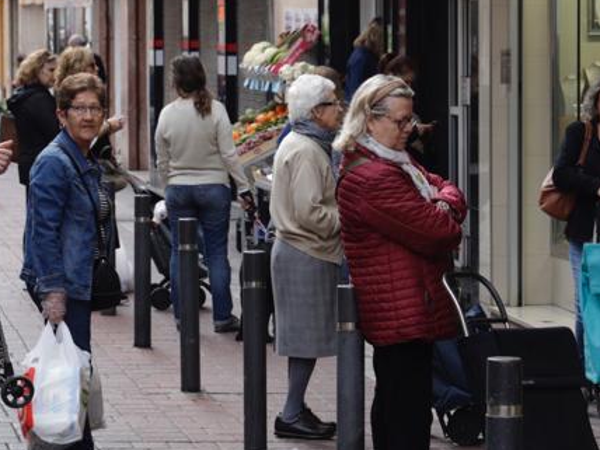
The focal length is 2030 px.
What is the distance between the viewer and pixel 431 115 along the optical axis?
636 inches

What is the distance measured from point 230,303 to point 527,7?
2.87 m

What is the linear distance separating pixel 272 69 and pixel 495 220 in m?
4.65

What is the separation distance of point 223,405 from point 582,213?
7.02 feet

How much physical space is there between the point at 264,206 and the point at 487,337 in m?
6.21

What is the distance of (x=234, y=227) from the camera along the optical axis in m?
21.5

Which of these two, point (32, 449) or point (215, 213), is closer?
point (32, 449)

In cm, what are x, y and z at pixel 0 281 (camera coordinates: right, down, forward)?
(-241, 45, 1643)

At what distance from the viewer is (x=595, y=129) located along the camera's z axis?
10387mm

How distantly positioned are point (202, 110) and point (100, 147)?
0.73 m

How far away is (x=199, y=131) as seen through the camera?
13.4 meters

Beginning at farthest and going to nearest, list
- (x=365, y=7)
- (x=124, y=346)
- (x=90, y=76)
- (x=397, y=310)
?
(x=365, y=7) → (x=124, y=346) → (x=90, y=76) → (x=397, y=310)

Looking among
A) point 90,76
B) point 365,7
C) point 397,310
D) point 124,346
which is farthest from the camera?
point 365,7

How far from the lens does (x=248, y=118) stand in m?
16.4

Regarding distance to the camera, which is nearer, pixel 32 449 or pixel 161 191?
pixel 32 449

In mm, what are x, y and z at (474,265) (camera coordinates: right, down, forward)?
(1245, 290, 14491)

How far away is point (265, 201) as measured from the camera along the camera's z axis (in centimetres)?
1368

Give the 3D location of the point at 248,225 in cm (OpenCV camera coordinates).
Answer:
(-36, 0, 1440)

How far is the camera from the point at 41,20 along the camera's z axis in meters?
48.1

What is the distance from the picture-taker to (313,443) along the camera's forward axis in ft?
32.0

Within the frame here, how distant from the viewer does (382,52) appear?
612 inches

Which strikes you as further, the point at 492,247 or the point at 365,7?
the point at 365,7

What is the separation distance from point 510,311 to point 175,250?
2.37 meters
